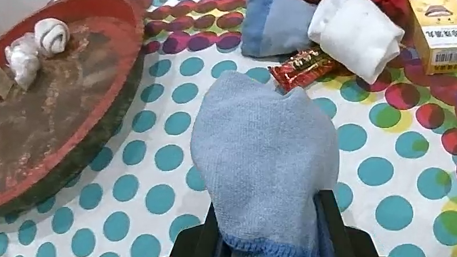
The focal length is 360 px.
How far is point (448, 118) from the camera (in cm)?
24.8
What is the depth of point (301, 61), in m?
0.284
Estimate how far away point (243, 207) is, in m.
0.095
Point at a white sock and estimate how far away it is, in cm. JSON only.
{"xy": [355, 36], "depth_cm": 24.9}
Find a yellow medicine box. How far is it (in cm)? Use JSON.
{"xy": [444, 33], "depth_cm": 26.5}
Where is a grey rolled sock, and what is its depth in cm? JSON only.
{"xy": [51, 36], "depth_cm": 37.2}
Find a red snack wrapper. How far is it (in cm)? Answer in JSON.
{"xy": [303, 67], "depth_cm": 28.2}
